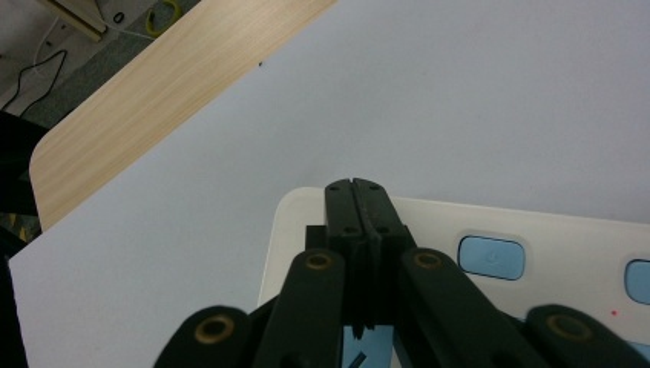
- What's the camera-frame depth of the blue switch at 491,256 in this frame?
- about 3.9in
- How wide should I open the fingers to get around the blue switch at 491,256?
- about 0.4in
